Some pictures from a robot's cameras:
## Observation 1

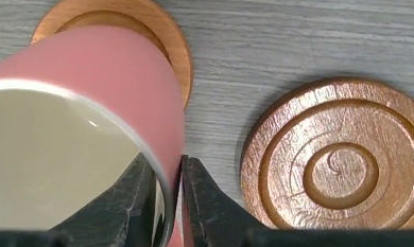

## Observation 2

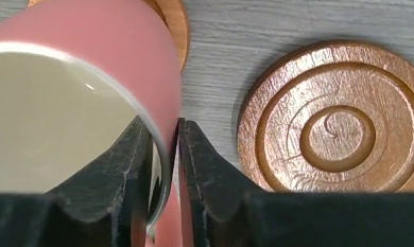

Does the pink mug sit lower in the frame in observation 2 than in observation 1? no
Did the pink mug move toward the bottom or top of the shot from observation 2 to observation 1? bottom
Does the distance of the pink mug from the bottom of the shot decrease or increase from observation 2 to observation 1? decrease
